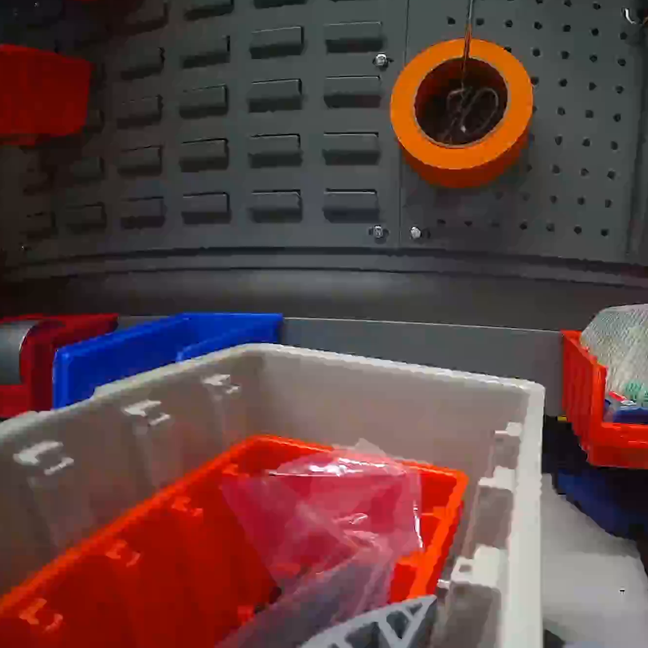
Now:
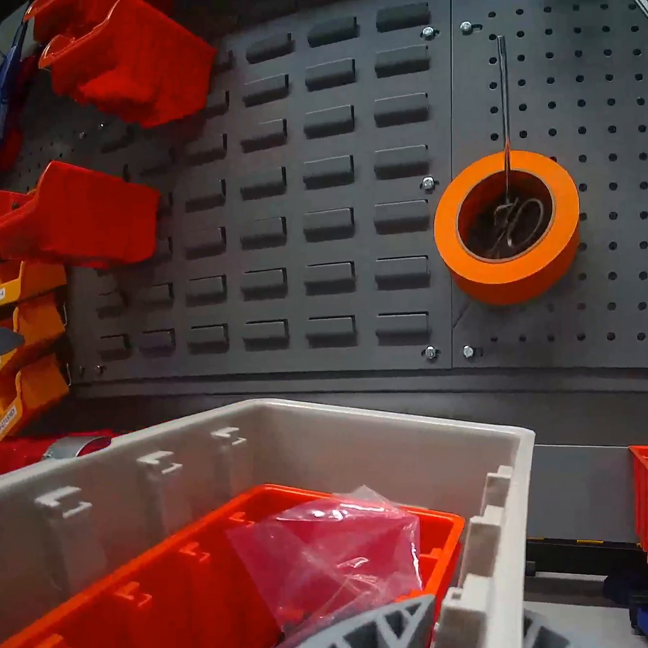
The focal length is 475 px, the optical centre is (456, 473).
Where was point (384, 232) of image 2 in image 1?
[333, 106]
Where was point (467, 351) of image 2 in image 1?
[415, 232]
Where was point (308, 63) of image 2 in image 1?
out of view
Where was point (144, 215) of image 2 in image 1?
[77, 87]
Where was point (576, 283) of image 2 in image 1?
[522, 174]
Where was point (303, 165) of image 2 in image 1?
[250, 35]
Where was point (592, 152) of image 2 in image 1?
[545, 48]
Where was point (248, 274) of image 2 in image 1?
[186, 144]
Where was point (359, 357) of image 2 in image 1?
[304, 233]
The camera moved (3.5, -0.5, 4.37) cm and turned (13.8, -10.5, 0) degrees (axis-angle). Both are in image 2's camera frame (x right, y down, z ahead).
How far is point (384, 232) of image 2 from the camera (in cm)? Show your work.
In image 1: (333, 106)
Lens distortion: too large to triangulate
Depth by eye ≈ 42.7 cm
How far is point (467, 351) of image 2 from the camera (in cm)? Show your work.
In image 1: (415, 232)
Lens distortion: too large to triangulate
Depth by eye ≈ 42.9 cm
